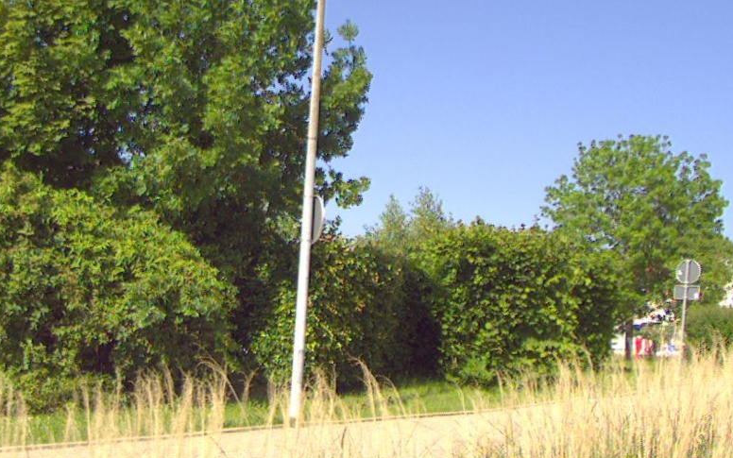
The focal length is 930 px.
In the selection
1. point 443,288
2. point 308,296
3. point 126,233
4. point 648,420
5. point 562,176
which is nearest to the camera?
point 648,420

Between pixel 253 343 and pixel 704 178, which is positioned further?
pixel 704 178

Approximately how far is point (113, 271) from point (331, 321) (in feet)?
12.6

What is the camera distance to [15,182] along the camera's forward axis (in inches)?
468

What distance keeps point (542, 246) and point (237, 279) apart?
265 inches

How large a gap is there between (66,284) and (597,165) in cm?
4394

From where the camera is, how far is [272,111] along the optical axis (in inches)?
582

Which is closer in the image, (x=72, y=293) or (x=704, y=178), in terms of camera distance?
(x=72, y=293)

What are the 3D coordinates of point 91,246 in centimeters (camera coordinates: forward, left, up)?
(1182, 359, -20)

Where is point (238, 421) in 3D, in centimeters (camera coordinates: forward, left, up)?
(1070, 148, -215)

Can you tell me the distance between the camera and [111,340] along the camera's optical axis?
38.5 feet

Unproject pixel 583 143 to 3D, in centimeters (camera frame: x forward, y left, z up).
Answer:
(5298, -1094, 417)

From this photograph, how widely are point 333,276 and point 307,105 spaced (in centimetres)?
319

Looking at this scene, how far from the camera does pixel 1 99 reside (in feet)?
43.9

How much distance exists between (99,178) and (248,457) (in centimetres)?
543

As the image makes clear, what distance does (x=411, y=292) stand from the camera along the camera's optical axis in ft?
62.4

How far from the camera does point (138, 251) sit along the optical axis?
1227 cm

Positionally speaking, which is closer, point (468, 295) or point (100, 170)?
point (100, 170)

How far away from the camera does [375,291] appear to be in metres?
16.0

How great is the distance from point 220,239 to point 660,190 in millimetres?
39092

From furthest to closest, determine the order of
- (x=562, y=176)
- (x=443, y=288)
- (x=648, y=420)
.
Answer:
(x=562, y=176)
(x=443, y=288)
(x=648, y=420)

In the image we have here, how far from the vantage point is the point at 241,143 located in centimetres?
1247

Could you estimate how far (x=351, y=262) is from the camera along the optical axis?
15.0 m
